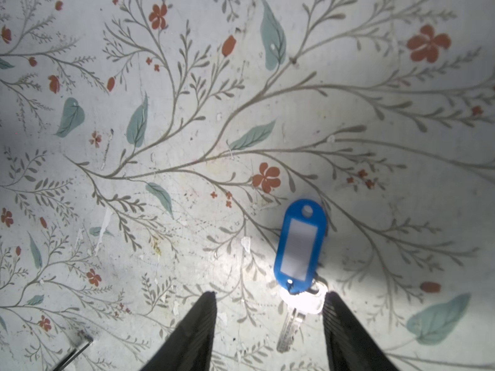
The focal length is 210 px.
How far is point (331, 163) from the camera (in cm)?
10.6
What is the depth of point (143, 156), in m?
0.137
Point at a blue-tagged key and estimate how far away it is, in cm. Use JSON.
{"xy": [305, 221], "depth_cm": 11.2}
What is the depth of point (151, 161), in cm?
13.6
